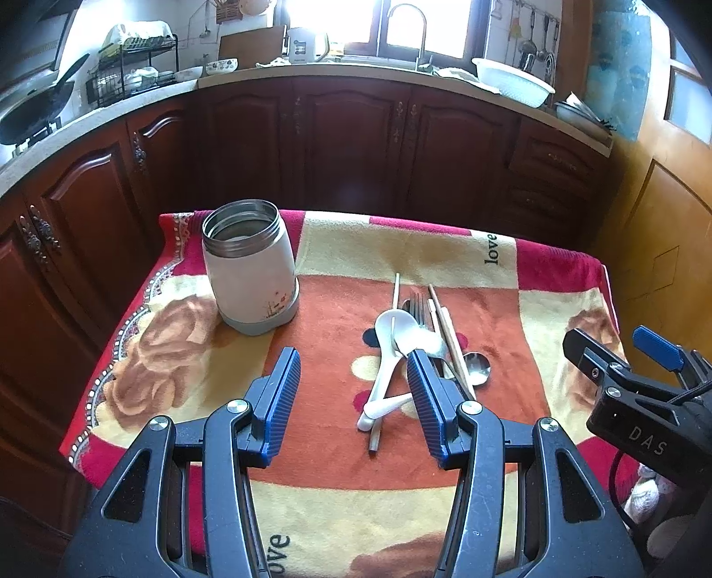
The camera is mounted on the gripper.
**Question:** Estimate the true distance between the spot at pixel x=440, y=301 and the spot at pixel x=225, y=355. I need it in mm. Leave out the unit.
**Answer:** 284

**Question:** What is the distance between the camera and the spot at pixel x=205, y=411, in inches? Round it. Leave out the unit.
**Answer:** 9

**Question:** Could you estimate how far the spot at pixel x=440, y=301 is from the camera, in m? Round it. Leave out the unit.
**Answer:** 0.37

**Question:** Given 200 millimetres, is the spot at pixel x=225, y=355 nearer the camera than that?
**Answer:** no

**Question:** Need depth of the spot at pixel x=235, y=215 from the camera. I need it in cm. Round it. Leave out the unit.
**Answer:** 28

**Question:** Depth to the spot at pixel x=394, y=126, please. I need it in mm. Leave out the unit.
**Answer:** 840

